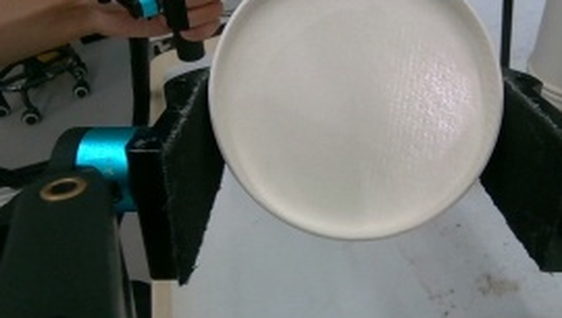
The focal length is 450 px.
The picture puts pixel (400,163) at a depth of 4 in.
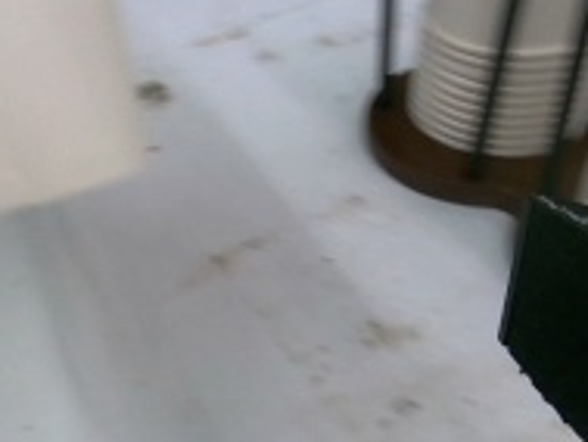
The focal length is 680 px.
The picture puts pixel (374,381) at a depth of 9 in.
